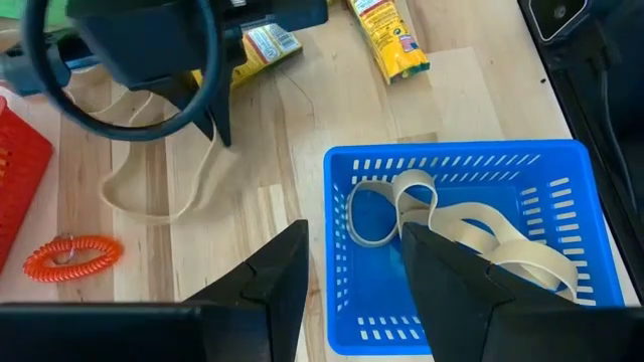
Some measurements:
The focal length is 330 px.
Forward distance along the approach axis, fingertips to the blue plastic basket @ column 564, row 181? 89 mm
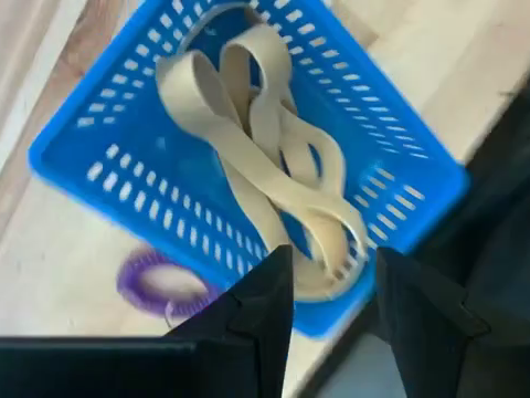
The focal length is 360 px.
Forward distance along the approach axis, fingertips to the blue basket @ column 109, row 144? 68 mm
